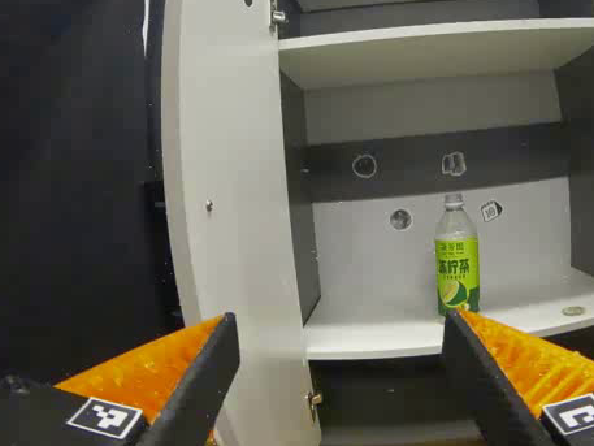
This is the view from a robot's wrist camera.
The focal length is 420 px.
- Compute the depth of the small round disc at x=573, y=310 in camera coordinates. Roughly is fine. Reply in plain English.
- Looks like 54 centimetres.
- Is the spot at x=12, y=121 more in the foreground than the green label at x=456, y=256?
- Nope
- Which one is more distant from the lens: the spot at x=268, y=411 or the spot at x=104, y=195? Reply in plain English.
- The spot at x=104, y=195 is the more distant one.
